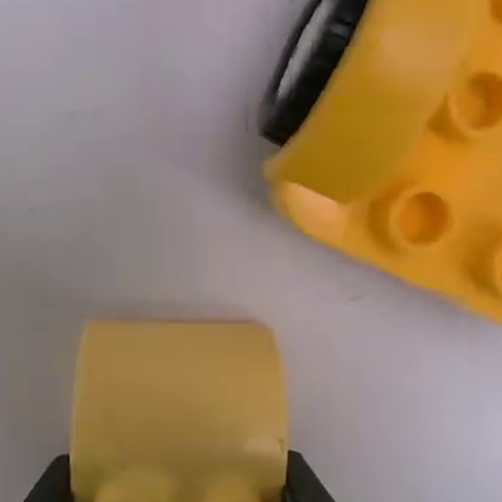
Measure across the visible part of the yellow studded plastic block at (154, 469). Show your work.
Real size ≈ 3.1 cm
Edge pixels: (72, 469), (284, 469)
Size in pixels = 284 - 72 = 212 px
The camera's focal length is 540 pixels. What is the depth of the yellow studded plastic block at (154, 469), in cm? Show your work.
Distance from the camera = focal length × real size / size in pixels = 540 × 3.1 / 212 = 7.9 cm
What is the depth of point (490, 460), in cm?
10.4
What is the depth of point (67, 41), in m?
0.09
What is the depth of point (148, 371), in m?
0.08
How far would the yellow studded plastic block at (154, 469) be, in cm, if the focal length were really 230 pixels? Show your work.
Distance from the camera = focal length × real size / size in pixels = 230 × 3.1 / 212 = 3.4 cm
